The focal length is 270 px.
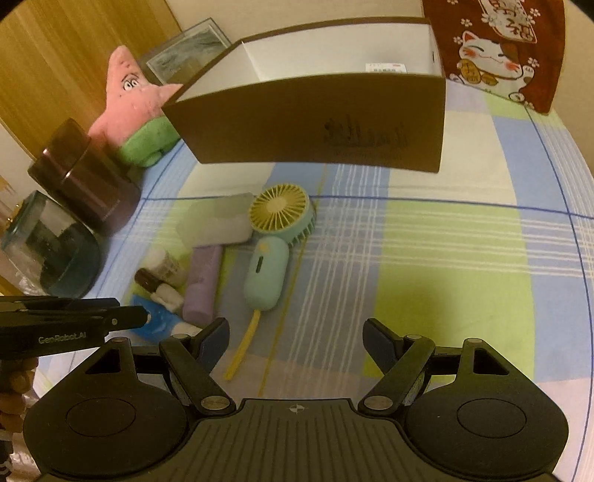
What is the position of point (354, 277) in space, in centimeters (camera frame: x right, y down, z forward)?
(5.2, 1.8, 23.9)

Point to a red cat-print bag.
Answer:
(498,48)

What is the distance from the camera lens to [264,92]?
0.243 m

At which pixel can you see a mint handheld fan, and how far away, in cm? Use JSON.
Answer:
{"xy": [274, 244], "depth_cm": 24.5}

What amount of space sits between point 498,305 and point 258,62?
0.543m

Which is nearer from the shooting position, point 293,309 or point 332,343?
point 332,343

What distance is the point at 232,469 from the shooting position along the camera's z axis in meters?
0.037

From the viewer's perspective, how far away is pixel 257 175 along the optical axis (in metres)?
0.344

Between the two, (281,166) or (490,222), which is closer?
(490,222)

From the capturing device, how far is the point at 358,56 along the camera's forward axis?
1.210 feet

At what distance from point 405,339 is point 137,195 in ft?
1.497

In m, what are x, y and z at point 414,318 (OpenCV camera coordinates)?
(0.095, 0.050, 0.204)

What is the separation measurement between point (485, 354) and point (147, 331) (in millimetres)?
291

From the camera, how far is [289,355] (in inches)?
8.62

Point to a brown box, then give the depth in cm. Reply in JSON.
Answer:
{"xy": [316, 125], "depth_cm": 26.7}

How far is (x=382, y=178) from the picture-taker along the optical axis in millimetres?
284

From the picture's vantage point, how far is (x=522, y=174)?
230mm

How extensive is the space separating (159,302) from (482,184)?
366 mm

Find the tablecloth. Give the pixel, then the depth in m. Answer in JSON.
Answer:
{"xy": [463, 259], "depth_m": 0.213}

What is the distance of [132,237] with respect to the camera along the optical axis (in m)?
0.367

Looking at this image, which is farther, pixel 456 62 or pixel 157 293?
pixel 456 62
